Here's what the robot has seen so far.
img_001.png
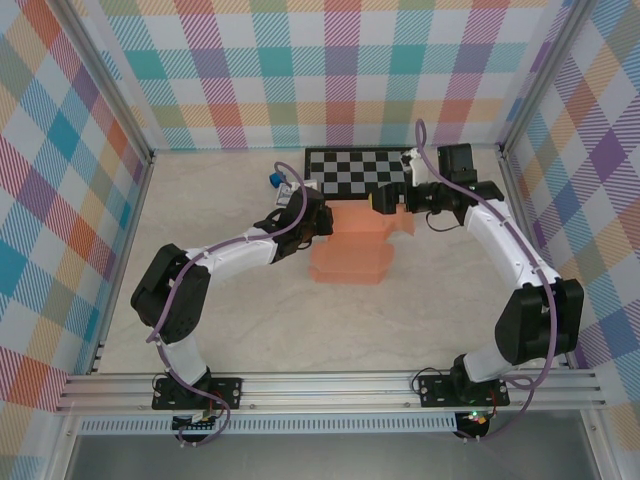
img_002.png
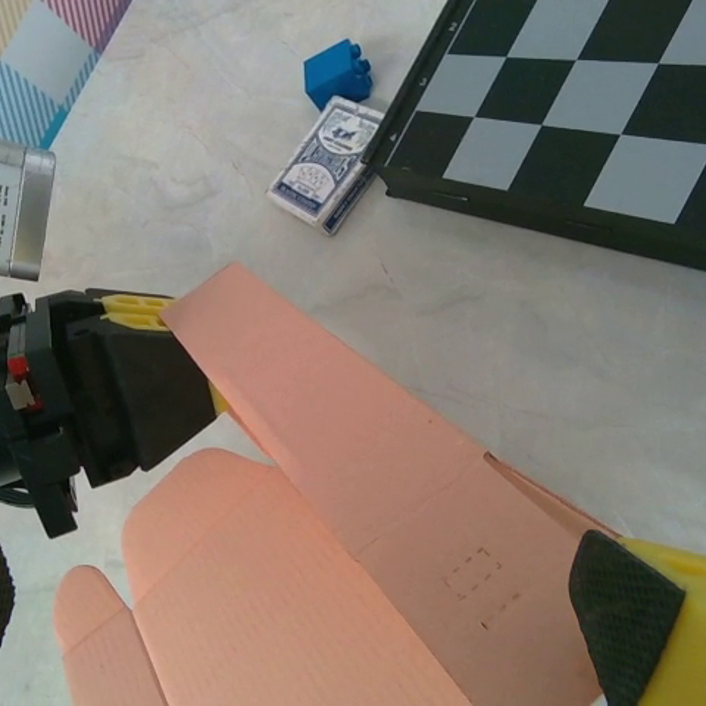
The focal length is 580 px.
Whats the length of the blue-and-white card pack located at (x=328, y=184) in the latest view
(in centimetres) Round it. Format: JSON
{"estimate_cm": 9}
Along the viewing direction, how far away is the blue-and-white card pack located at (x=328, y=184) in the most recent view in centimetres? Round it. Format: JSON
{"estimate_cm": 40}
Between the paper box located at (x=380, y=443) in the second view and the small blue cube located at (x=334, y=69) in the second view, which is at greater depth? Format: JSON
{"estimate": "small blue cube"}
